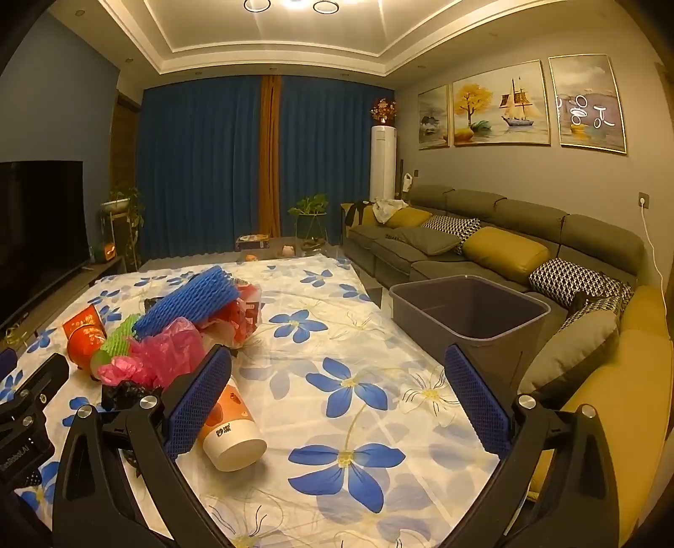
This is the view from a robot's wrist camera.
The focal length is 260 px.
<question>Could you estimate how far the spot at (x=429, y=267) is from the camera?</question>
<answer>Approx. 61.2 in.</answer>
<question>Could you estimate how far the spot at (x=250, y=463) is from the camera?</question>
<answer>Approx. 7.0 in.</answer>
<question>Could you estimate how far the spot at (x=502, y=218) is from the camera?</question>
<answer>Approx. 64.6 in.</answer>
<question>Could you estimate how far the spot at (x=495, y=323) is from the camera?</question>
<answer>Approx. 16.0 in.</answer>
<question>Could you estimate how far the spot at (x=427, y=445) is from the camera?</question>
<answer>Approx. 7.9 in.</answer>
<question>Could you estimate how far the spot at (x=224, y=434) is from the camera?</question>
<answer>Approx. 6.3 in.</answer>
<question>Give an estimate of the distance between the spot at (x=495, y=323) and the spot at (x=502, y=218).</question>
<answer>Approx. 65.1 in.</answer>
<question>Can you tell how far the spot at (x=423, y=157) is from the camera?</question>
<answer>Approx. 110.3 in.</answer>
